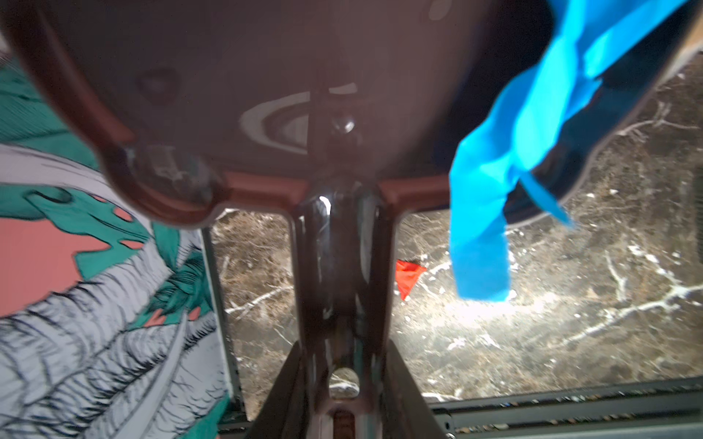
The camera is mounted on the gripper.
What distance is the point at (226, 281) from the camera at? Tell me briefly. -> 455 millimetres, roughly.
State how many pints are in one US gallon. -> There are eight pints in one US gallon.
Judging by depth only, is the point at (279, 355) nearer to the viewer than the point at (532, 342)? Answer yes or no. -> no
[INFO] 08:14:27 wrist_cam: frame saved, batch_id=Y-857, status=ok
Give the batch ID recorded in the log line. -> Y-857
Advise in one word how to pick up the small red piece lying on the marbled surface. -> Pinch
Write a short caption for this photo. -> Blue strip over brown marble
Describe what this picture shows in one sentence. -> A glossy dark brown object with a narrow handle-like part fills the top and middle of the view, with a bright blue strip beside it, above a brown marbled surface with a small red scrap and some patterned fabric at the left.
How far is the point at (532, 342) to the point at (279, 355)? Tell me briefly. -> About 411 millimetres.
Report the depth value at the red scrap at (408, 276). Tell me briefly. -> 399 millimetres.
